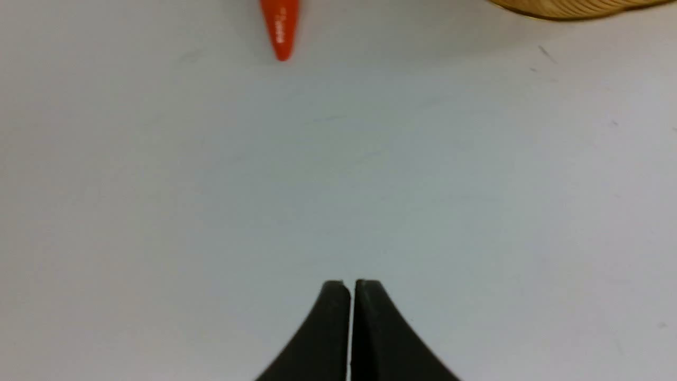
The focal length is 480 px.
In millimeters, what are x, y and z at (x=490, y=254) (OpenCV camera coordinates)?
(98, 38, 315)

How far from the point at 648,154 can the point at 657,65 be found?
0.183 ft

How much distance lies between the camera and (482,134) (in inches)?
12.27

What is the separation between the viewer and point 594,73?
30.3 centimetres

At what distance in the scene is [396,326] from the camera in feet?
0.30

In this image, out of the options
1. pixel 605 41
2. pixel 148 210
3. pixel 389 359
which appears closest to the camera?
pixel 389 359

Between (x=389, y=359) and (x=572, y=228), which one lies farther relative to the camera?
(x=572, y=228)

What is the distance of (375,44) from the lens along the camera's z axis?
1.035 feet

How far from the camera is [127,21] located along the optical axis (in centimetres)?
33.0

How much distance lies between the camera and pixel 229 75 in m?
0.33

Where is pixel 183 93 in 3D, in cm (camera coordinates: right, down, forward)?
(-10.8, -7.1, 32.9)

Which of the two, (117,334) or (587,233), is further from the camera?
(117,334)

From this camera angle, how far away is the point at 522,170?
1.018ft

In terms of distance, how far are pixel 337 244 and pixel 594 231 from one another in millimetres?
166

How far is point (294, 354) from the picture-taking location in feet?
0.27

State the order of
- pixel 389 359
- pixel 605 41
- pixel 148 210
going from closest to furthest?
pixel 389 359 < pixel 605 41 < pixel 148 210

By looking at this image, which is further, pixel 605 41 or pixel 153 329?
pixel 153 329

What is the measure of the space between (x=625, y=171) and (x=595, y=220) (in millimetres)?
36

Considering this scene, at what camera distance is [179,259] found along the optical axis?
0.34 m

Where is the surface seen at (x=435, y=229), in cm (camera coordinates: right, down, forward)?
(6.3, 2.2, 31.7)

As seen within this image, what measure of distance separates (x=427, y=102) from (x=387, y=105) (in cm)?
2.6

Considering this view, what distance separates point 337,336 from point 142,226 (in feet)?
0.93

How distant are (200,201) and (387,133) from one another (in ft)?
0.45
